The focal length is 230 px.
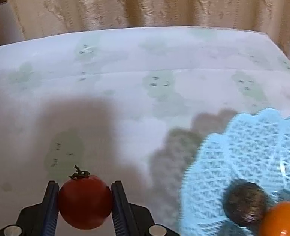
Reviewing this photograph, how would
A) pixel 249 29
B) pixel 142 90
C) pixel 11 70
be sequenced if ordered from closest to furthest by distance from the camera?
pixel 142 90, pixel 11 70, pixel 249 29

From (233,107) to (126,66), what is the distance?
167mm

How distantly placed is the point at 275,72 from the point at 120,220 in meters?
0.367

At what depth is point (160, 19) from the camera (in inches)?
26.78

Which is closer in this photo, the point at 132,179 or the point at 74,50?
the point at 132,179

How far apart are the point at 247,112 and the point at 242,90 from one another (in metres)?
0.042

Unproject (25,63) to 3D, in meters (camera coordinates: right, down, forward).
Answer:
(-0.210, -0.102, 0.367)

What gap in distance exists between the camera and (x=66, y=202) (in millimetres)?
103

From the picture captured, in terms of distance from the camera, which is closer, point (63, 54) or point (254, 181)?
point (254, 181)

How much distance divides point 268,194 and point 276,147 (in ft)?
0.151

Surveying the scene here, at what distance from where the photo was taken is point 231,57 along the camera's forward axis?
14.33 inches

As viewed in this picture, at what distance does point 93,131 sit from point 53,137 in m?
0.049

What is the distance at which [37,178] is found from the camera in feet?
0.702

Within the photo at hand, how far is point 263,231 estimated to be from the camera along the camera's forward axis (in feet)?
0.515

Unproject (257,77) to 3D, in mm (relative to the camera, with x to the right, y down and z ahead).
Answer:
(182, -64, 331)

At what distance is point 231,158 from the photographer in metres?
0.200

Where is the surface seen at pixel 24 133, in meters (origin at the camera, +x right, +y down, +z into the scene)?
(-0.148, 0.018, 0.257)

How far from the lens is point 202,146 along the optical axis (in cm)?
17.5

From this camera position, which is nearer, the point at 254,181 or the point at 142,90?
the point at 254,181

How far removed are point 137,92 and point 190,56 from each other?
0.399 feet

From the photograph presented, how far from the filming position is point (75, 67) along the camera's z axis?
1.137ft

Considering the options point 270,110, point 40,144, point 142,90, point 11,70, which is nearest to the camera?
point 270,110

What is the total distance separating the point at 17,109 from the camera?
286mm
